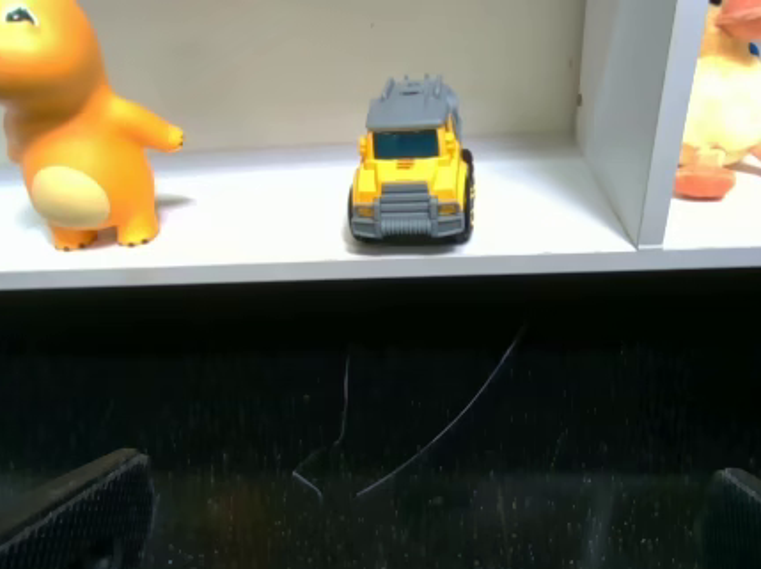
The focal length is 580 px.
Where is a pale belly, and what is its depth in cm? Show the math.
Pixel: (71, 195)
Edge pixels: (31, 197), (107, 197)
Span in the image = 107 - 31 = 76 px
Real span ≈ 4.0 cm
Depth = focal length * real span / span in the image = 580 * 4.0 / 76 = 30.5 cm
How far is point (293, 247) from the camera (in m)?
0.31
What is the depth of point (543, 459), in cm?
29.7
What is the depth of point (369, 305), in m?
0.43
